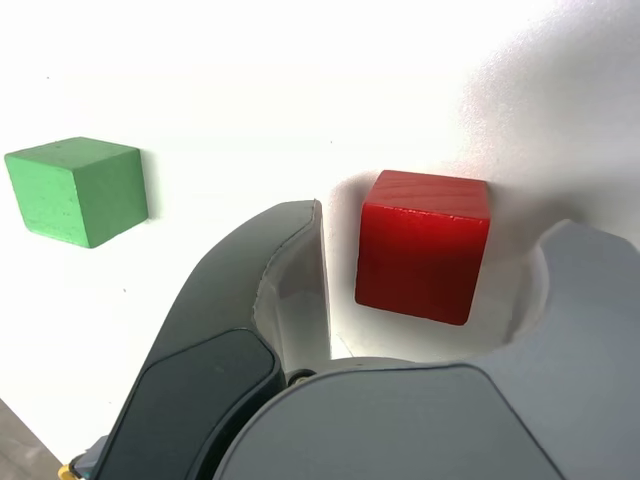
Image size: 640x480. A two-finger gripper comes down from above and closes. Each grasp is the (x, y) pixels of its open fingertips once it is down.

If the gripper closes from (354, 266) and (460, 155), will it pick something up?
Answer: Yes

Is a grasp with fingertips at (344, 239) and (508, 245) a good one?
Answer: Yes

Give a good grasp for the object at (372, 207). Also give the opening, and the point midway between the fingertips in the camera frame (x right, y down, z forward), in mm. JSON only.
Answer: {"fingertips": [[347, 219], [506, 242]], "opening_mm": 61, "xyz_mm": [42, -4, 154]}

